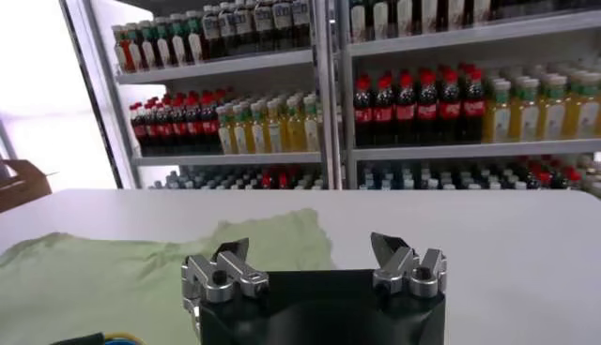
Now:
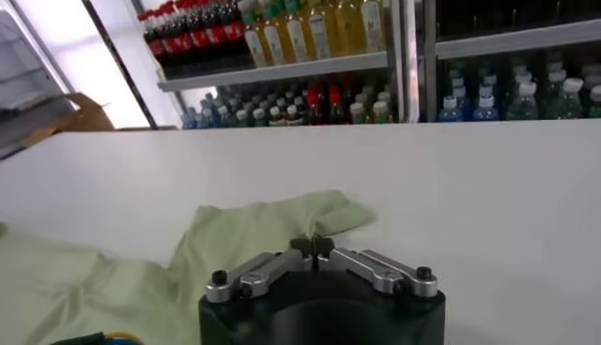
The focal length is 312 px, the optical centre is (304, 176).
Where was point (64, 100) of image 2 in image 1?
[2, 166]
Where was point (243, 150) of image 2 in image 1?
[237, 200]
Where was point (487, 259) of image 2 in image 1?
[356, 235]
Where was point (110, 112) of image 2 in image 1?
[53, 182]
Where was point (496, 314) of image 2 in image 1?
[356, 248]
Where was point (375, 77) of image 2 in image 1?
[312, 169]
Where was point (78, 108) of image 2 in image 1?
[15, 174]
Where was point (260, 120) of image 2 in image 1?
hidden
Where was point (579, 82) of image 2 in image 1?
[436, 181]
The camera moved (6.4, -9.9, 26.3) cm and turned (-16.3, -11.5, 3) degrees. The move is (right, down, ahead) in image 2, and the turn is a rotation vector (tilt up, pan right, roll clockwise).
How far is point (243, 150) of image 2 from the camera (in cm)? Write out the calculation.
In image 1: (237, 200)
Lens distortion: small
Corrected for the turn = (237, 200) rotated by (16.3, 11.5, -3) degrees = (299, 112)
Parallax in x = 299 - 243 = 56 px
Pixels from centre = 299 - 304 = -5 px
Depth = (focal length · move right - pixels from centre · move ahead) / parallax = (312 · 6.4 - (-5) · 26.3) / 56 = (1996.8 - (-131.5)) / 56 = 2128.3 / 56 = 38.0 cm
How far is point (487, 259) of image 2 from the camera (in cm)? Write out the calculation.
In image 1: (356, 235)
Lens distortion: small
Corrected for the turn = (356, 235) rotated by (16.3, 11.5, -3) degrees = (424, 141)
Parallax in y = 141 - 259 = -118 px
Pixels from centre = 141 - 176 = -35 px
Depth = (focal length · move down - pixels from centre · move ahead) / parallax = (312 · (-9.9) - (-35) · 26.3) / (-118) = (-3088.8 - (-920.5)) / (-118) = -2168.3 / (-118) = 18.4 cm
